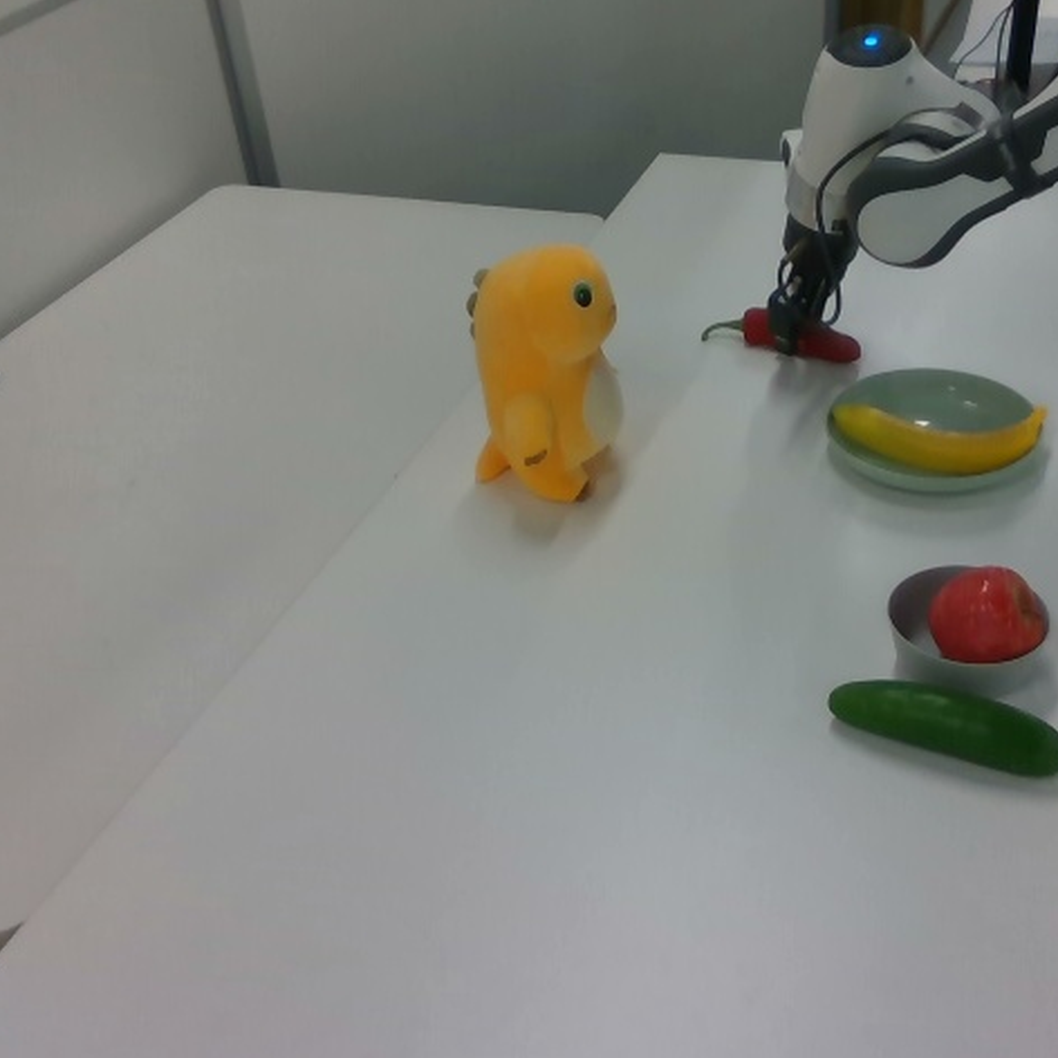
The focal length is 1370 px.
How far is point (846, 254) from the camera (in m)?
1.332
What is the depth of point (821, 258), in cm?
133.0
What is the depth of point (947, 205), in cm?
111.4
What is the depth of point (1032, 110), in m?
1.051
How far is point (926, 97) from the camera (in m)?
1.171
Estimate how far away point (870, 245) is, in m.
1.169
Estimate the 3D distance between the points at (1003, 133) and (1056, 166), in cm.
4.9
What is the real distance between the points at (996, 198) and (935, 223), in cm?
5.2
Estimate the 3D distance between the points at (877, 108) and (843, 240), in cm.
15.9
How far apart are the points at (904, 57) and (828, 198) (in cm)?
14.7
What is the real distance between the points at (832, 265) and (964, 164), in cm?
25.8
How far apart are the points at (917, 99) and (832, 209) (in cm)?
13.2
